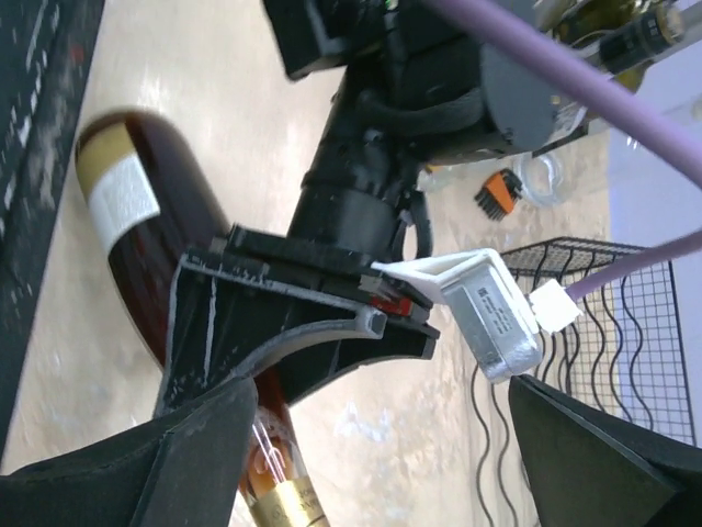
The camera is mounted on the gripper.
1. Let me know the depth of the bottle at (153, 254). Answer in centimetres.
27.1 cm
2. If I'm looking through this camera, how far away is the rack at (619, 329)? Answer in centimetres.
67.7 cm
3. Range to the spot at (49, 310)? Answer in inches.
13.3 in
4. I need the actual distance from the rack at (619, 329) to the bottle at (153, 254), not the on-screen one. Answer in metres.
0.659 m
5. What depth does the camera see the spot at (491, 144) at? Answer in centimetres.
19.4 cm
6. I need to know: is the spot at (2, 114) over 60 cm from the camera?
no
